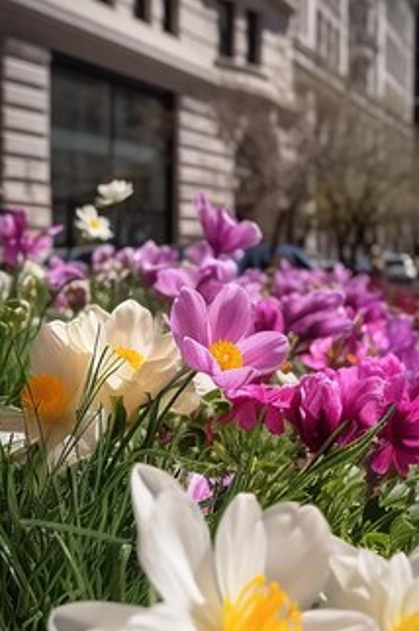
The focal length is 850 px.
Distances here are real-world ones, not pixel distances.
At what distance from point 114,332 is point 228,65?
94.5ft

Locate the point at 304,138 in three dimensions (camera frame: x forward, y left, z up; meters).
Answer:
(28.62, -3.19, 5.90)

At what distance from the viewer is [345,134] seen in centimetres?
3025

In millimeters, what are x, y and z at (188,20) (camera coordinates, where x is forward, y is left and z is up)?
(27448, 606, 9229)

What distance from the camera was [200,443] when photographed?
89.9 inches

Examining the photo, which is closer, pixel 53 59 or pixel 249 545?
pixel 249 545

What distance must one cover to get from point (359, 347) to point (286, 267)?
2.48 m

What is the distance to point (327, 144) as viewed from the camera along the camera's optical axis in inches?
1147

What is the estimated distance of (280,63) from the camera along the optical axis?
109ft

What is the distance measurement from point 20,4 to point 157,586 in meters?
20.0

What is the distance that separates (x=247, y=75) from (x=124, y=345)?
97.3 feet

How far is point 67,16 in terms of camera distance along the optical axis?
20.7m

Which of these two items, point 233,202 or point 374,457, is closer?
point 374,457

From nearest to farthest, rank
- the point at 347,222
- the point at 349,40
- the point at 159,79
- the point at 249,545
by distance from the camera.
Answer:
the point at 249,545, the point at 159,79, the point at 347,222, the point at 349,40

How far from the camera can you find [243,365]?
144 centimetres

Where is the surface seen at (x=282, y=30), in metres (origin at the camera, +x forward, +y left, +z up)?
(33.26, -2.86, 10.92)

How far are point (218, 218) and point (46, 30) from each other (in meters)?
18.8

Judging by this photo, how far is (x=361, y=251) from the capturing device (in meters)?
38.3

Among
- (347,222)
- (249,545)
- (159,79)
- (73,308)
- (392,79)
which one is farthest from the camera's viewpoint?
(392,79)

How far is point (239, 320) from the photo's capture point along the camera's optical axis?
144 cm

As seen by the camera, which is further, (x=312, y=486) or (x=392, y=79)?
(x=392, y=79)

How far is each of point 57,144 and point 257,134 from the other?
8155 millimetres

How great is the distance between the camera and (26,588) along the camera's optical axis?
126 centimetres
